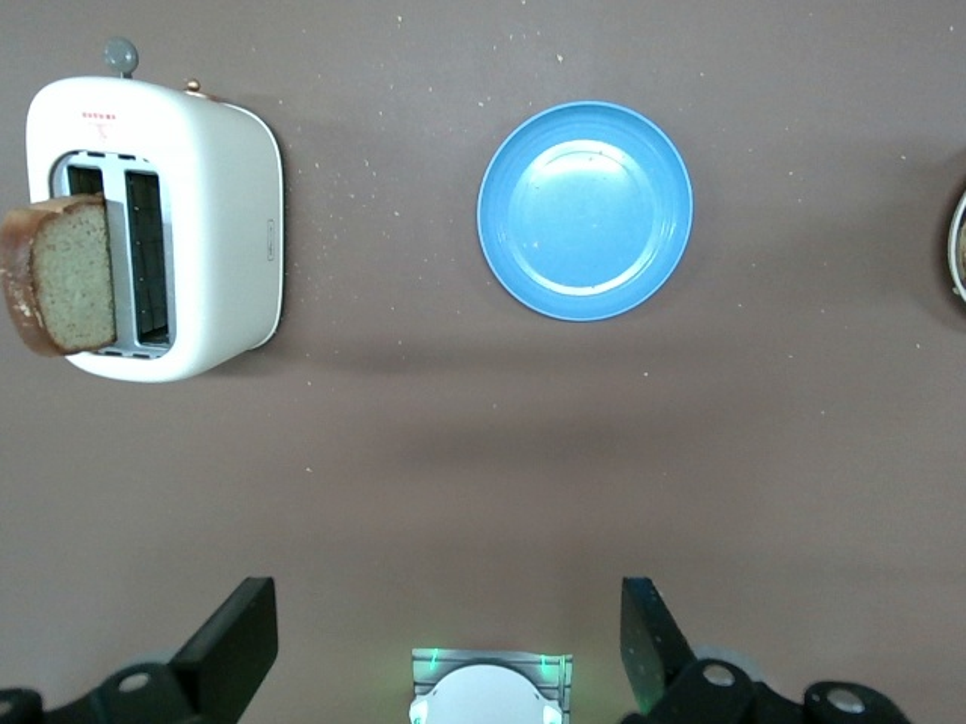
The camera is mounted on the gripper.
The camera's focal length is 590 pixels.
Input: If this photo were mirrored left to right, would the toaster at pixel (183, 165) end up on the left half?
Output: no
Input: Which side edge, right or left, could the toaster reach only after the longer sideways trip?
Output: right
